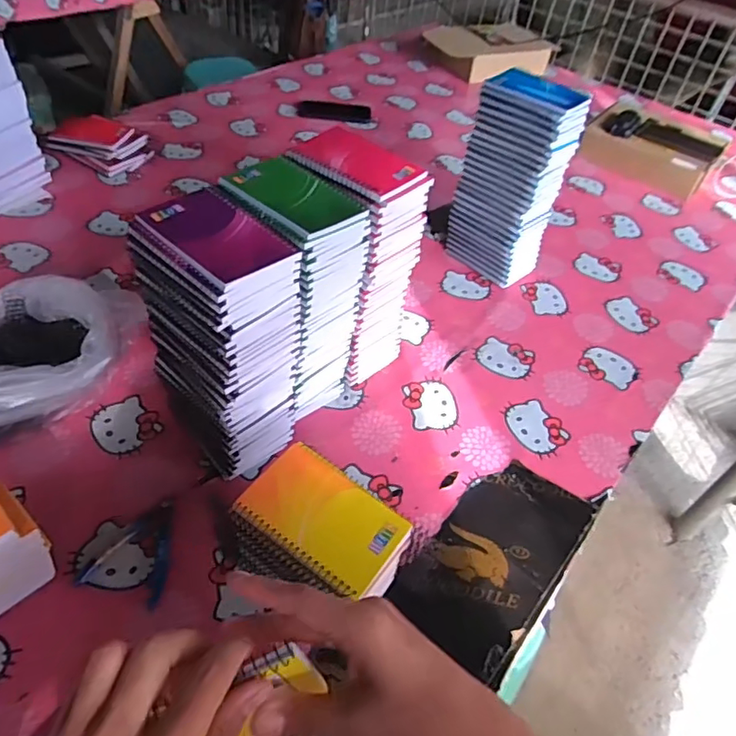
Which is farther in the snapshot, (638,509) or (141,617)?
(638,509)

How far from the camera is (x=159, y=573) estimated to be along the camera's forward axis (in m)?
0.567

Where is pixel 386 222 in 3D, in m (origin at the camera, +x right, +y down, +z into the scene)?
(0.019, -0.152, 0.590)

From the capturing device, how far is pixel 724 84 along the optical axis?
1636 mm

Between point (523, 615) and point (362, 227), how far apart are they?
0.428 meters

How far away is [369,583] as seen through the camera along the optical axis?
0.439 m

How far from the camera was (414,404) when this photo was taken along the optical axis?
0.755 m

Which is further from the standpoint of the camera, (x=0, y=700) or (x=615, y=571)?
(x=615, y=571)

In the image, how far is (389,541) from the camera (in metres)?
0.460

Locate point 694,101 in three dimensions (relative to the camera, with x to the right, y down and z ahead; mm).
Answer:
(966, -788, 1665)

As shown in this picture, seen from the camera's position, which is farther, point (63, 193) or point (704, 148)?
point (704, 148)

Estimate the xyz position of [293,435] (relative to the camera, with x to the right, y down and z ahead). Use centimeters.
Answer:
(-9.1, 8.2, 68.8)

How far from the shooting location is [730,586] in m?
1.645

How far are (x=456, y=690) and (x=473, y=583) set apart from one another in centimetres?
30.3

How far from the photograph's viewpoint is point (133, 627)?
52.9cm

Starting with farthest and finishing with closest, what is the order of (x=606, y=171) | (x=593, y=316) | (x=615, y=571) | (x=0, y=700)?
(x=615, y=571) > (x=606, y=171) > (x=593, y=316) > (x=0, y=700)

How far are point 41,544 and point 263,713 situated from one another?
330mm

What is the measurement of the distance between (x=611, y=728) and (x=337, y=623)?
4.538ft

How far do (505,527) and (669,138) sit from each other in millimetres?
1159

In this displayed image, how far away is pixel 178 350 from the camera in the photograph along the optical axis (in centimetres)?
56.5

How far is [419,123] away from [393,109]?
0.095 m

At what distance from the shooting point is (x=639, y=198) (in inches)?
48.17

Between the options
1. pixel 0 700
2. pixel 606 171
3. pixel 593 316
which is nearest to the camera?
pixel 0 700
